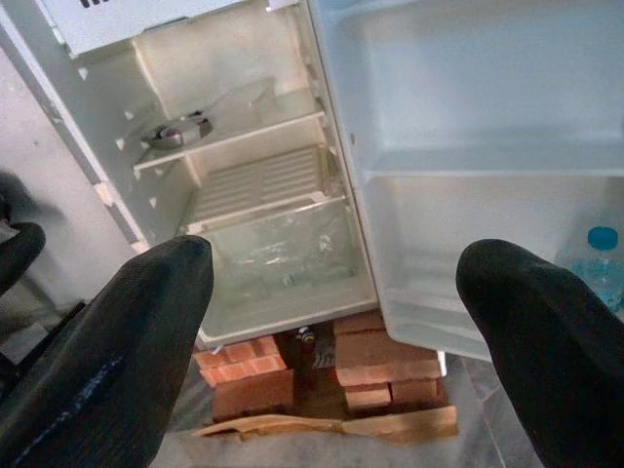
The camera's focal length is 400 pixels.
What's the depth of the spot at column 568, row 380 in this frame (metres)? I'd estimate 0.06 metres.
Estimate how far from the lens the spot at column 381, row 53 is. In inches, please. Somewhere near 18 inches.
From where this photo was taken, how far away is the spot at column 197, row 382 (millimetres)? Around 1063 millimetres.
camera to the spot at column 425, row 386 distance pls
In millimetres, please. Around 797 millimetres.
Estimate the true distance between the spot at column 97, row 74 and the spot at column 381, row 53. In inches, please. They're about 19 inches apart.
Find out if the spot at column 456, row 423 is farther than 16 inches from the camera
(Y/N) Y
